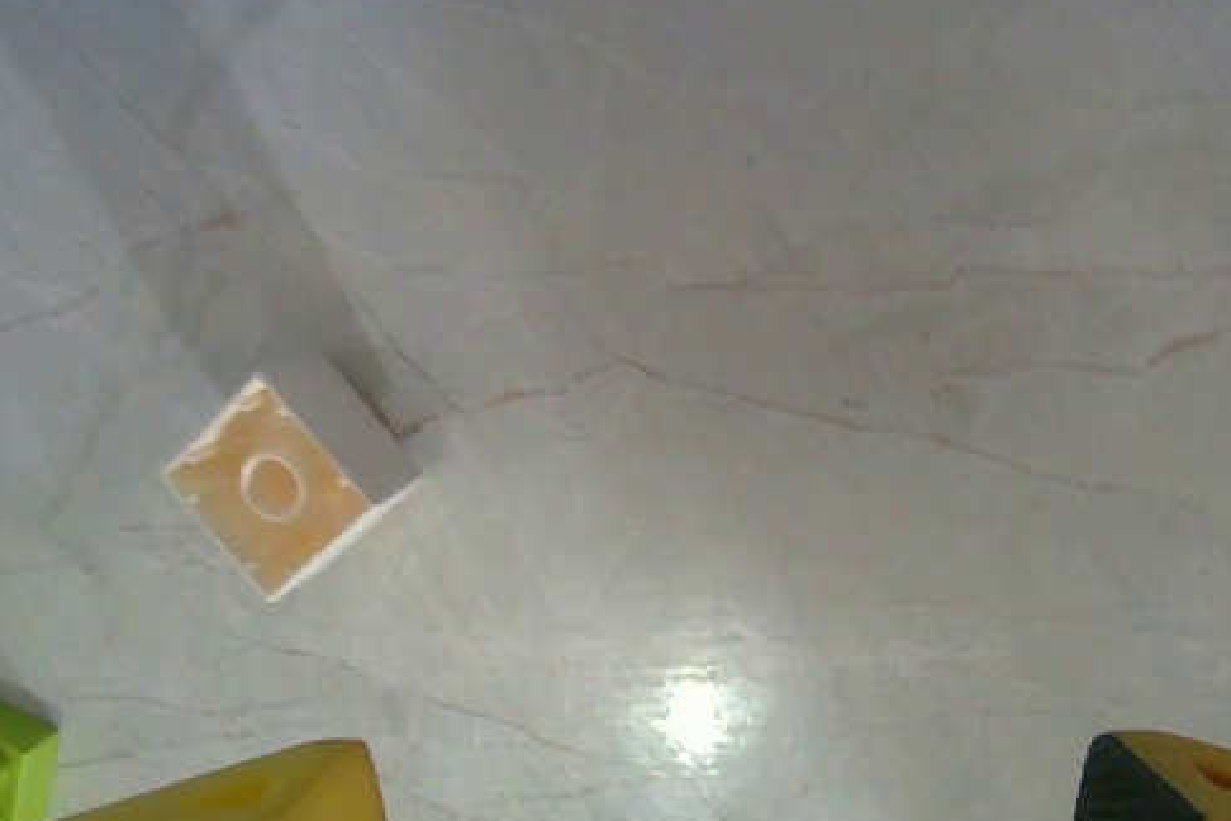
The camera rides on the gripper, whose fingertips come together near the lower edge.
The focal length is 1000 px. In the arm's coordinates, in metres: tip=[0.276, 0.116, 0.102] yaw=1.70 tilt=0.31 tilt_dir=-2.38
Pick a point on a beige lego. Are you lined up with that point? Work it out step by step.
Beige lego: pixel (297, 470)
Spot straight below the gripper: (823, 507)
Gap right in the picture ≈ -0.092 m
Gap up in the picture ≈ 0.009 m
Picture right, in the arm's axes = (cos(yaw), sin(yaw)) = (cos(1.70), sin(1.70)) = (-0.129, 0.992)
Picture up, in the arm's axes = (-sin(yaw), cos(yaw)) = (-0.992, -0.129)
Move = gap right × picture right + gap up × picture up = -0.092 × (-0.129, 0.992) + 0.009 × (-0.992, -0.129) = (0.003, -0.092) m
Goal = tip + move = (0.276, 0.116) + (0.003, -0.092) = (0.279, 0.024) m
Distance to move = √(0.003² + (-0.092)²) = 0.092 m
Lined up (within 0.02 m)? 0.092 ≥ 0.02, so no
